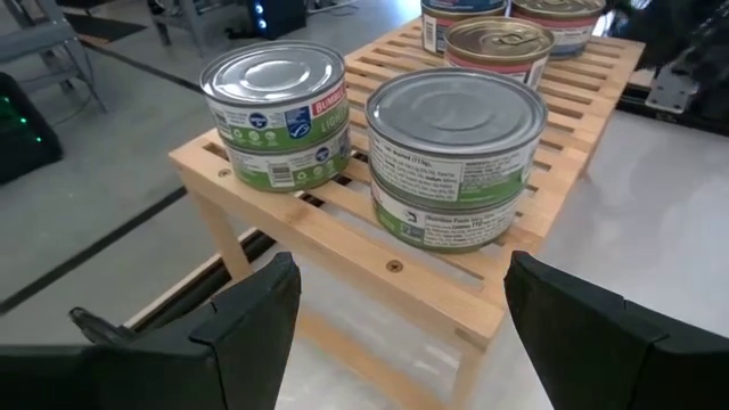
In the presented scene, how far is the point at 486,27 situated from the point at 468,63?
6.4 centimetres

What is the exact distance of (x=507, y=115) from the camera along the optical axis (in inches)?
6.79

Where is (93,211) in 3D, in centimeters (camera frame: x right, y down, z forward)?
(-125.4, 1.1, 167.0)

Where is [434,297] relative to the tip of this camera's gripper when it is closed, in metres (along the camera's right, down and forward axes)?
(0.022, 0.024, 0.067)

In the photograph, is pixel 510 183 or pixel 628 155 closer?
pixel 510 183

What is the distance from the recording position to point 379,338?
1.126 ft

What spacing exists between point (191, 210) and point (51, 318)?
615 mm

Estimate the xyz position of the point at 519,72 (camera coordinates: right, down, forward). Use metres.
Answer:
(0.114, -0.103, 0.276)

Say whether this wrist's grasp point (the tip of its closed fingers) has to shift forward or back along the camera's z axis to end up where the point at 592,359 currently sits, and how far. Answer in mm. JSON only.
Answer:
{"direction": "back", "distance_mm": 40}

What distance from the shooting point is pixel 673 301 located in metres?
0.352

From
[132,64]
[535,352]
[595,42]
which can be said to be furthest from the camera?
[132,64]

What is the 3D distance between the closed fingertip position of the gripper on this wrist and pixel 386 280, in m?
0.077

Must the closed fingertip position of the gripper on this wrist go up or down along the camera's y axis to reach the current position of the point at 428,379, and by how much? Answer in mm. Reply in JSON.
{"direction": "down", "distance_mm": 127}

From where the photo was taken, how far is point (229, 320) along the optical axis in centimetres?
6.6

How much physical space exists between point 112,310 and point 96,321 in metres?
1.192

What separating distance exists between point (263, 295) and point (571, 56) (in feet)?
1.285

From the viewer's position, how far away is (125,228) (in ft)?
5.183

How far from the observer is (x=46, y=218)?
5.403ft

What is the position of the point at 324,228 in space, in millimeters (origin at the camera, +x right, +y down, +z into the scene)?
(-25, 11, 212)

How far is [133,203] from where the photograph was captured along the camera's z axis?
1.694 m

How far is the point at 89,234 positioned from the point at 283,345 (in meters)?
1.885

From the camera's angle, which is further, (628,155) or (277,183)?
(628,155)

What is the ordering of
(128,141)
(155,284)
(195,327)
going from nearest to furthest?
(195,327)
(155,284)
(128,141)

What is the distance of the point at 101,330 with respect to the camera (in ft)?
1.057

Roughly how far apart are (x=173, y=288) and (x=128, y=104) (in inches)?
100.75

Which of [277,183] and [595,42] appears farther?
[595,42]

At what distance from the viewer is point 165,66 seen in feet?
9.222
